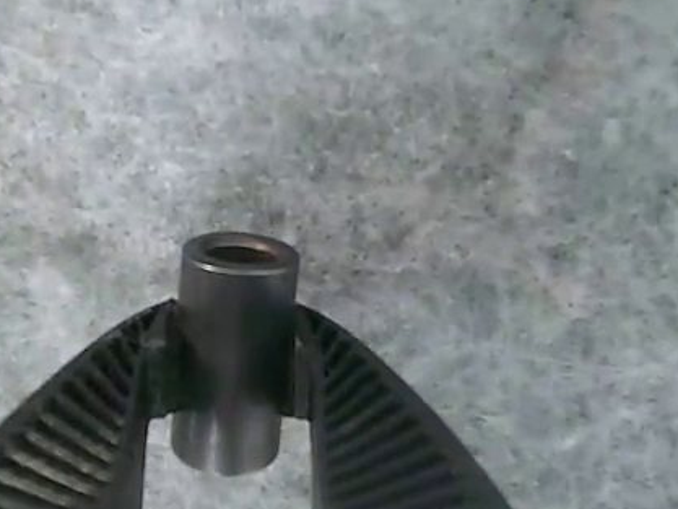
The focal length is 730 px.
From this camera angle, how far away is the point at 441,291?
0.141m

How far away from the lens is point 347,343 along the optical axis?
11.5cm

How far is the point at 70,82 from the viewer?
0.131 meters

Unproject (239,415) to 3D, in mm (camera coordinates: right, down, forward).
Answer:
(-15, 25, 113)

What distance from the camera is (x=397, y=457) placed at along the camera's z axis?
0.308 ft

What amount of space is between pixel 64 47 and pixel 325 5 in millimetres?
49

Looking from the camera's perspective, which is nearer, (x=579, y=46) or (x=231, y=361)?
(x=231, y=361)

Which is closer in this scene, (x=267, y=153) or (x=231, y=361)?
(x=231, y=361)

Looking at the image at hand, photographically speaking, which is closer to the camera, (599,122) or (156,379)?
(156,379)

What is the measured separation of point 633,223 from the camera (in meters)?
0.138

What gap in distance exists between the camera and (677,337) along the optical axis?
0.144 meters

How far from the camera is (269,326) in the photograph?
0.112 m

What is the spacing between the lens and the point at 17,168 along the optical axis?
0.134 metres

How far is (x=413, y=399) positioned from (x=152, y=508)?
75 mm

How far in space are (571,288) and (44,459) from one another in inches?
3.81

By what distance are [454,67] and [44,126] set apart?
7.6cm

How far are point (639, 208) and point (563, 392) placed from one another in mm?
37

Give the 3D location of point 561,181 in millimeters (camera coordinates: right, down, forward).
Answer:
(40, -13, 136)

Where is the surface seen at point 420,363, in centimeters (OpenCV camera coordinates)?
(1.5, 2.1, 14.4)

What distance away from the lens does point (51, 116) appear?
0.434 ft
